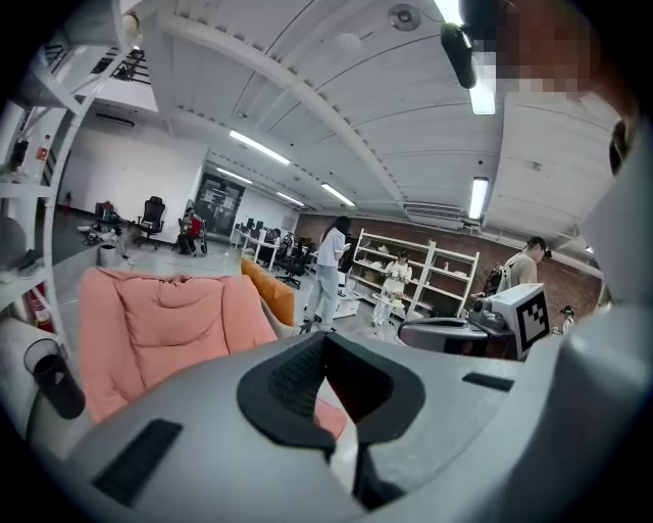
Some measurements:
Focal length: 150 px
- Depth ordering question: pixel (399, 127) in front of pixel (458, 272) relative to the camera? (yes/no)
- yes
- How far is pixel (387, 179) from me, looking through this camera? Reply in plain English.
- I'd estimate 275 cm.
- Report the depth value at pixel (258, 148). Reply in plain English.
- 227 cm, roughly.
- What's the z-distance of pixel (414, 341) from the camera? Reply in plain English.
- Looks like 16 cm.
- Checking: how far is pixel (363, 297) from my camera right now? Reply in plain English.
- Somewhere near 378 cm.
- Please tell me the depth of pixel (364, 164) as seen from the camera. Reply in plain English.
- Its depth is about 271 cm.
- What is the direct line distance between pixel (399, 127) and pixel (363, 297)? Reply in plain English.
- 352 cm
